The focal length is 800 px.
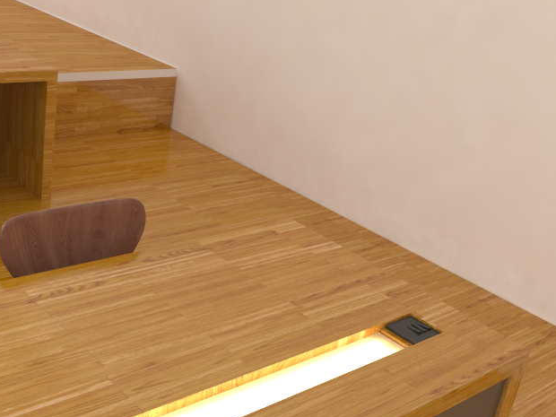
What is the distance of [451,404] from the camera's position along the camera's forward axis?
62.3 inches

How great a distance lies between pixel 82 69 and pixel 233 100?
87 centimetres

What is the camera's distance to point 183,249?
1.94 m

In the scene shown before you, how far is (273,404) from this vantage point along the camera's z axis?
1.41 metres

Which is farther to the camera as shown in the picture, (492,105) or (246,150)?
(246,150)

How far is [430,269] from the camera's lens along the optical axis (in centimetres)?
357

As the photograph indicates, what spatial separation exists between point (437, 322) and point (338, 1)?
238 cm

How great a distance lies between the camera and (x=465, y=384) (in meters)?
1.59

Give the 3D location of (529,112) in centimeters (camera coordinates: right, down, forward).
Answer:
(100, -38, 321)

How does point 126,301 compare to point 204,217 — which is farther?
point 204,217

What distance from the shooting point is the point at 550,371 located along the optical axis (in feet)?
9.53

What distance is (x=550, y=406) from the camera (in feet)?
8.83

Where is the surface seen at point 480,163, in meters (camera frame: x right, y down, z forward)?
(0.85, -0.19, 3.41)

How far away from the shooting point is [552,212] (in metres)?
3.21

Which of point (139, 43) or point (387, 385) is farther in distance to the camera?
point (139, 43)

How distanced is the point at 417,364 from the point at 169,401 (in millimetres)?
535

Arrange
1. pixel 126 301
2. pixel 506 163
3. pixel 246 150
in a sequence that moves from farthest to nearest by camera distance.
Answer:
pixel 246 150 → pixel 506 163 → pixel 126 301

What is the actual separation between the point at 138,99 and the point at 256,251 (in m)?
2.90

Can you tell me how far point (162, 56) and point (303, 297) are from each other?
338cm

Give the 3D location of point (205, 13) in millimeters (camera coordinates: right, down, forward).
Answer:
(-414, -1114, 4546)

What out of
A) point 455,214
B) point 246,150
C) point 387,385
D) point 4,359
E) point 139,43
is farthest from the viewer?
point 139,43

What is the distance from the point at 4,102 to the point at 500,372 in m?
2.80

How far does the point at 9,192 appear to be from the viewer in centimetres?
360
